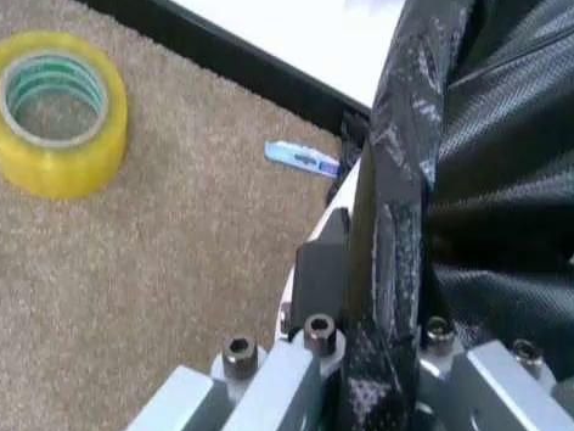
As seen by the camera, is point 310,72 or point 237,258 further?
point 310,72

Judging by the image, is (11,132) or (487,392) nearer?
(487,392)

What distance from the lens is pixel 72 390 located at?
0.34m

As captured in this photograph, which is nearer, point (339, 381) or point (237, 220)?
point (339, 381)

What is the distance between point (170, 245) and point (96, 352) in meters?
0.10

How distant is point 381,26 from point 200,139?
23.0 cm

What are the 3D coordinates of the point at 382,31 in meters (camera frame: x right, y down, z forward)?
(0.110, -0.157, 0.446)

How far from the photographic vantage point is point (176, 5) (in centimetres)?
46.7

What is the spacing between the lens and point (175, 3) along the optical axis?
46.6 cm

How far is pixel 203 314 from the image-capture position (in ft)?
1.32

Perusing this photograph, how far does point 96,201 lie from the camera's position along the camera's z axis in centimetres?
40.6

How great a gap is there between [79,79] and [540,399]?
454mm

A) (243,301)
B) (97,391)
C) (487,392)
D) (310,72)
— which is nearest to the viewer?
(487,392)

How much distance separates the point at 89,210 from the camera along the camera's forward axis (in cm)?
40.0

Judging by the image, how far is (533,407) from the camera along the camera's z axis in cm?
6.6

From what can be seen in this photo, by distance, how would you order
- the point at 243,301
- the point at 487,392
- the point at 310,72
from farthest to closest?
1. the point at 310,72
2. the point at 243,301
3. the point at 487,392

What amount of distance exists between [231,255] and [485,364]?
37.5cm

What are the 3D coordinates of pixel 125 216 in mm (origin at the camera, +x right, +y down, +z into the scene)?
(-161, 1, 411)

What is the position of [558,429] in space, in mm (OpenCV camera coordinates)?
(46, 27, 61)

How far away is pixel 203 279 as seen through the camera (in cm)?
41.6

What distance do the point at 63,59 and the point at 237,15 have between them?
181mm

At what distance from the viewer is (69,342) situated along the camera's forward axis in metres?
0.35

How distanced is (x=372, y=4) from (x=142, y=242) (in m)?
0.31
